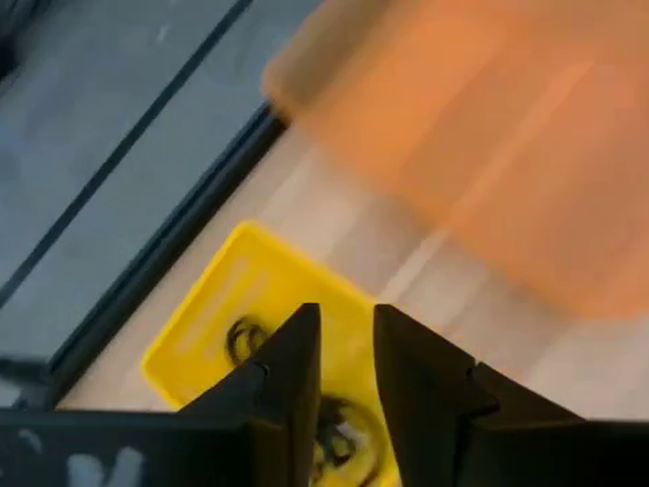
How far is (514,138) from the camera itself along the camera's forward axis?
302mm

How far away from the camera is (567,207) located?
27.6 centimetres

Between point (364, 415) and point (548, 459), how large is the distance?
0.236m

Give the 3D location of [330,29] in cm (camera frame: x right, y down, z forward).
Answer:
(0.4, -16.5, 33.9)

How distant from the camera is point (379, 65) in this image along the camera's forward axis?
0.357m

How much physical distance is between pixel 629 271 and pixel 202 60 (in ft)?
5.675

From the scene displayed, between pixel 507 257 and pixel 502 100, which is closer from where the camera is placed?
pixel 507 257

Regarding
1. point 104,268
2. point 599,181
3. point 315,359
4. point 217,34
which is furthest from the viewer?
point 217,34

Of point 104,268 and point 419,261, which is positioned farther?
point 104,268

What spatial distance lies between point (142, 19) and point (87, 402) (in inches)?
80.07

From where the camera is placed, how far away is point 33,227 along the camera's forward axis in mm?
1607

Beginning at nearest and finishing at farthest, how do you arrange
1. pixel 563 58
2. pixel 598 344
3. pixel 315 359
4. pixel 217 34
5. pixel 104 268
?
pixel 315 359 < pixel 598 344 < pixel 563 58 < pixel 104 268 < pixel 217 34

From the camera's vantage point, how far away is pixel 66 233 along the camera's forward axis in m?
1.546

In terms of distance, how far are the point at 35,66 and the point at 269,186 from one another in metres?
2.309

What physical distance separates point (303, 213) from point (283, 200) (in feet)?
0.067

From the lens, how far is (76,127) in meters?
1.751

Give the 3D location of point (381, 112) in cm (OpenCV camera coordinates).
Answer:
(4.3, -10.0, 34.0)

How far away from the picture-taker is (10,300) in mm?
1505

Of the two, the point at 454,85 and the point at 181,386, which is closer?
the point at 181,386

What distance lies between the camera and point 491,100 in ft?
1.043

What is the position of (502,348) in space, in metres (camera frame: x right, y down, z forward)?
(0.102, 0.060, 0.257)

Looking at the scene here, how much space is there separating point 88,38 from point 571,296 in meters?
2.343

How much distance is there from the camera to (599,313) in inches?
9.86
